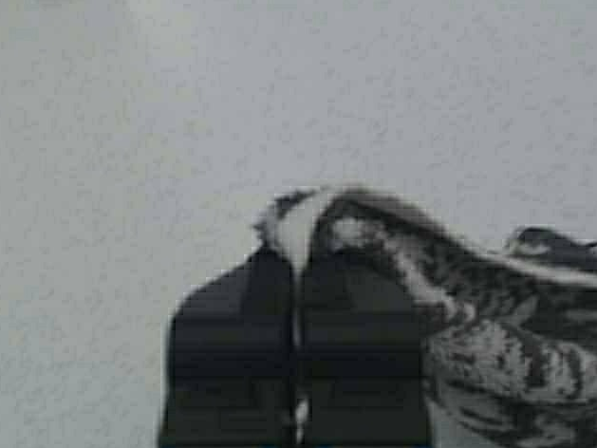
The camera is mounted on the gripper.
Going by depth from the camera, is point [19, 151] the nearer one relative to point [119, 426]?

No.

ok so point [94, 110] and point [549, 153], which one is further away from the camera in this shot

Point [94, 110].

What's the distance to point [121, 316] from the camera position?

338 mm.

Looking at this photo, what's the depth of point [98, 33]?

544 mm.

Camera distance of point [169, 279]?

346 mm.

